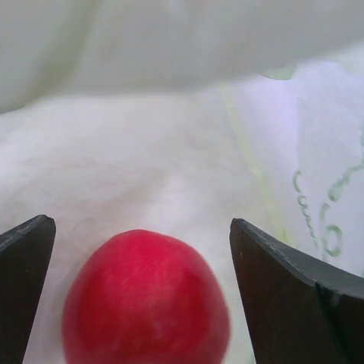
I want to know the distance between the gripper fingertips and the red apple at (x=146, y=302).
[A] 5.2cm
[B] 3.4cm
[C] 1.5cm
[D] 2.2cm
[B] 3.4cm
